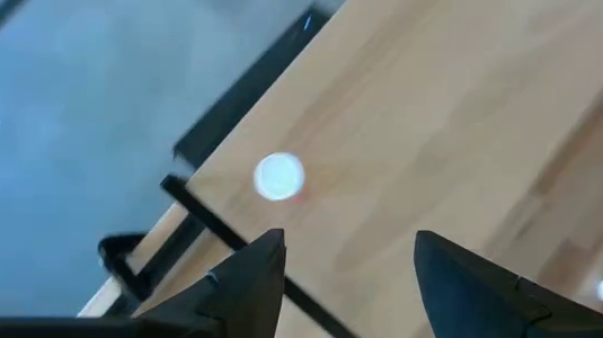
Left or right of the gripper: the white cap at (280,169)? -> Left
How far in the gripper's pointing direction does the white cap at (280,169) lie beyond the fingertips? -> Approximately 102 mm
